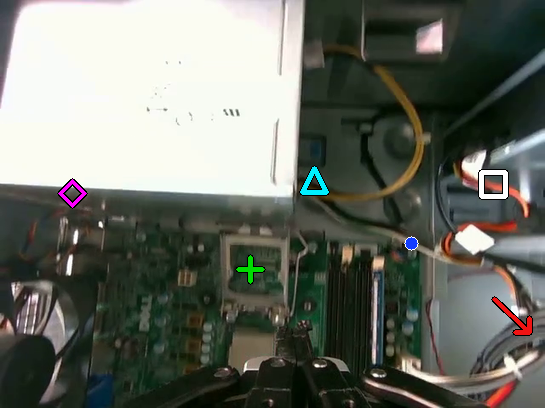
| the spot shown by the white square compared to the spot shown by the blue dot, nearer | The spot shown by the white square. |
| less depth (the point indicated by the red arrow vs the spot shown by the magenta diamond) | The spot shown by the magenta diamond. |
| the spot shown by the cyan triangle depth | 26.8 centimeters. |
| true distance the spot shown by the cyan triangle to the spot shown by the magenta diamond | 17.4 centimeters. |
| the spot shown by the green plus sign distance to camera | 25.4 centimeters. |
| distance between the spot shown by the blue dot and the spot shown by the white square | 6.8 centimeters. |
